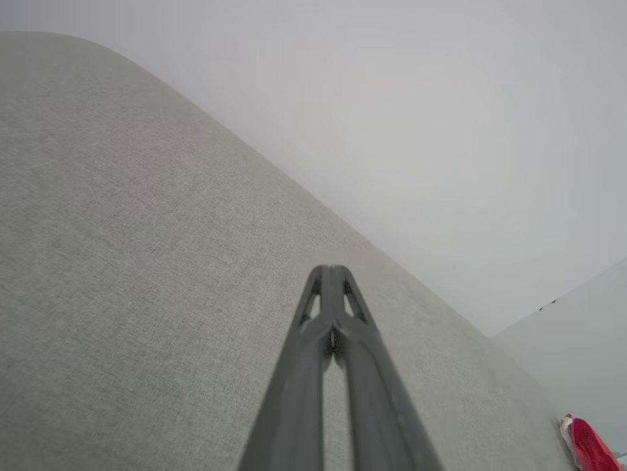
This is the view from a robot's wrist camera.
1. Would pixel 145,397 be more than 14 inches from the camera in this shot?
no
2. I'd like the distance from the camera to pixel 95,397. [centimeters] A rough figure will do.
Pixel 95,397 lies at roughly 16 centimeters from the camera.
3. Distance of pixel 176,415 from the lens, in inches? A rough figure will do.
Pixel 176,415 appears at a camera distance of 7 inches.
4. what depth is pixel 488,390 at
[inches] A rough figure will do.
Looking through the camera, pixel 488,390 is about 14 inches away.
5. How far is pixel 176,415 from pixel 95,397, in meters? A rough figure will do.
The distance from pixel 176,415 to pixel 95,397 is 0.04 meters.
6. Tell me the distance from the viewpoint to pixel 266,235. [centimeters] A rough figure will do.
Pixel 266,235 is at a depth of 31 centimeters.
